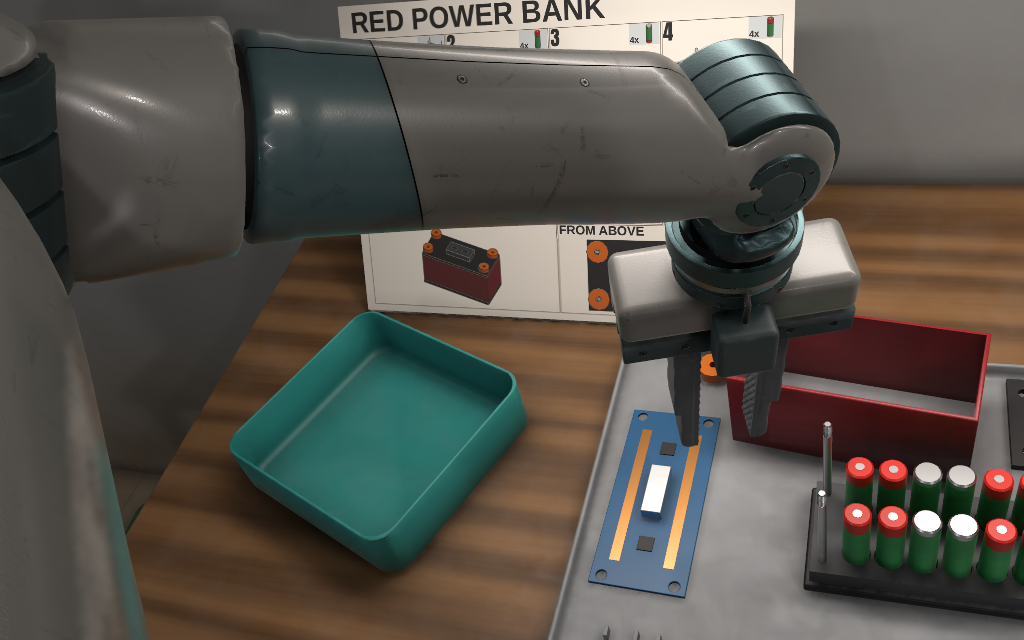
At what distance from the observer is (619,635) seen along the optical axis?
702mm

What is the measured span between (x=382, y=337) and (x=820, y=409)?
427 mm

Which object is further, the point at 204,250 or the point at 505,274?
the point at 505,274

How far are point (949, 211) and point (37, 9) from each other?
1020 millimetres

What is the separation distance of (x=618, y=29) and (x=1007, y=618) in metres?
0.543

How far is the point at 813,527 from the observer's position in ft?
2.305

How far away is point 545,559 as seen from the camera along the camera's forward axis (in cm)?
76.4

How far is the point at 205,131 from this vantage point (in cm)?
31.1

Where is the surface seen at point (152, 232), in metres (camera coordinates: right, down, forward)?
(-0.118, -0.029, 0.318)

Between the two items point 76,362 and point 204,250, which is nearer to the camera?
point 76,362

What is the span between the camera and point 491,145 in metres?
0.364

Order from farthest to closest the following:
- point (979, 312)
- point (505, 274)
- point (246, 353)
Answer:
point (246, 353)
point (505, 274)
point (979, 312)

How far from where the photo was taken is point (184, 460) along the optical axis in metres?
0.927

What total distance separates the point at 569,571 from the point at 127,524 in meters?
1.427

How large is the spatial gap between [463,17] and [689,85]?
52.1 cm

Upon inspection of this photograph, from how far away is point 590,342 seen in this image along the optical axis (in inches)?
35.97

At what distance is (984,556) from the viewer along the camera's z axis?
2.078 feet

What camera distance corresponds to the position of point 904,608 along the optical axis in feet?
2.196

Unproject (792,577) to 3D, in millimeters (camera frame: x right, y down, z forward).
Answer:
(203, 186, 703)

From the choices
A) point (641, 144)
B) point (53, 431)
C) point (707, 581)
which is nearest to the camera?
point (53, 431)

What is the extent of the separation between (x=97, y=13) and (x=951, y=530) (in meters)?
1.016

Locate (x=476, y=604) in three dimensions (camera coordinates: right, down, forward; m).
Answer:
(-0.027, 0.220, 0.750)
